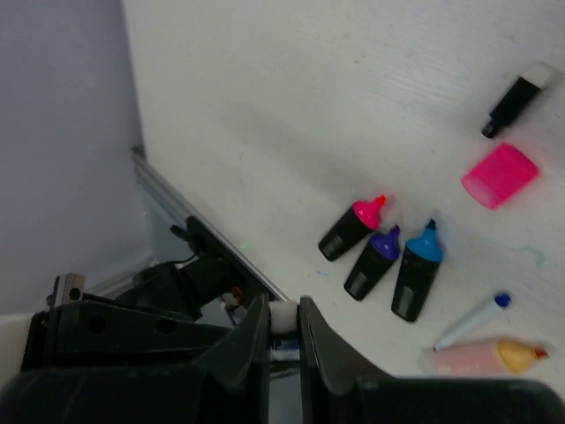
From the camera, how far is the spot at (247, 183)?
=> 15.6 in
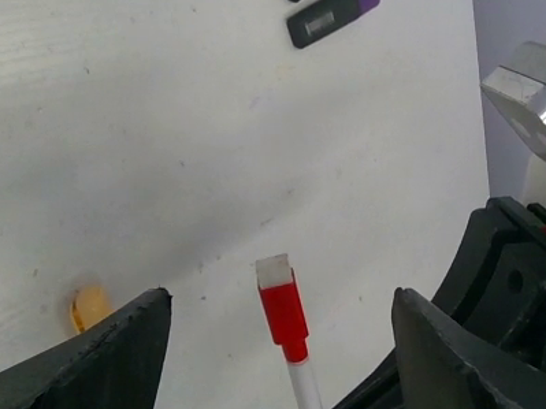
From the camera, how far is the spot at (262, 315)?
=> 15.0 in
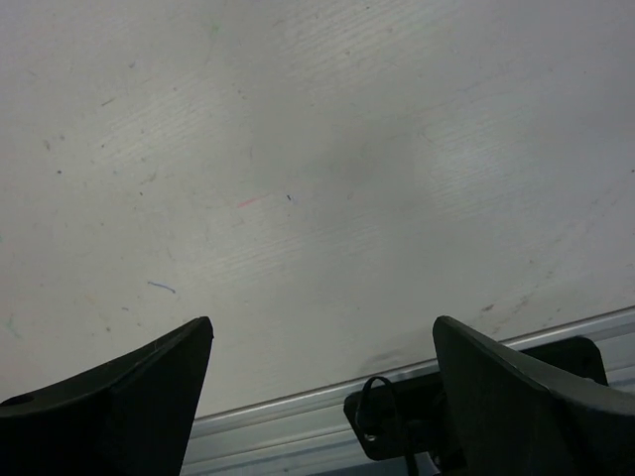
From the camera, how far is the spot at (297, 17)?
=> 9.3 in
